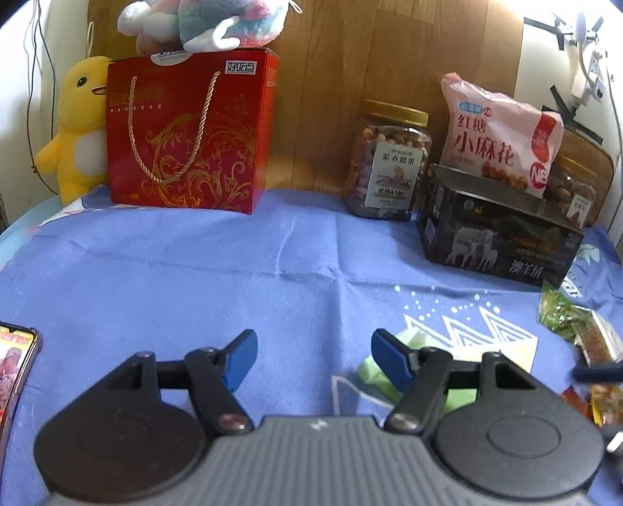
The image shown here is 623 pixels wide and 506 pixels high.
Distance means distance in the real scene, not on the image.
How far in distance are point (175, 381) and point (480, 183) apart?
1.202 feet

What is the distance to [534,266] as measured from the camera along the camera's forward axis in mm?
265

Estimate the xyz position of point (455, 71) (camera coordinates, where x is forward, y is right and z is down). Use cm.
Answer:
(32.9, 20.7, -29.4)

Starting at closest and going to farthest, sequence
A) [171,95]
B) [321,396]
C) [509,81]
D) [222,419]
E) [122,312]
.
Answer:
[222,419], [321,396], [122,312], [171,95], [509,81]

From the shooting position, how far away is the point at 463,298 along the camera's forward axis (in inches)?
9.26

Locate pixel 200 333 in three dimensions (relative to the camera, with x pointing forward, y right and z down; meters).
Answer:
(0.172, -0.075, 0.043)

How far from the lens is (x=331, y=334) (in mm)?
184

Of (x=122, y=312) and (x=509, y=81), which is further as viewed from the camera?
(x=509, y=81)

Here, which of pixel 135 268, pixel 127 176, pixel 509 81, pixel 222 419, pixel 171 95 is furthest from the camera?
pixel 509 81

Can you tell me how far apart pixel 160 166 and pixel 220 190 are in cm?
7.9

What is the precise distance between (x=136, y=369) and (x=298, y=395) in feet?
0.303

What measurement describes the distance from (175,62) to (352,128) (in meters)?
0.261

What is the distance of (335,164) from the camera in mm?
418

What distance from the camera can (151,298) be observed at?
186mm

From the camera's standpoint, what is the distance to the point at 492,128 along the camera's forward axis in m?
0.323

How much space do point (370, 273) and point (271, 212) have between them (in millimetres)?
146

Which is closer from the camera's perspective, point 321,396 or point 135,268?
point 321,396

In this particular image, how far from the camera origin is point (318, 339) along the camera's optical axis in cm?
18.2

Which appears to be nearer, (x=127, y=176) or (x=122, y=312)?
(x=122, y=312)

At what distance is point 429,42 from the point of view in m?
0.304

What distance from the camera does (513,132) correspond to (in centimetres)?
32.4

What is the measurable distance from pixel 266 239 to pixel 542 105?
20.84 inches

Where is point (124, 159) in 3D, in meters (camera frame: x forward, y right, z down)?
(0.272, -0.232, -0.127)
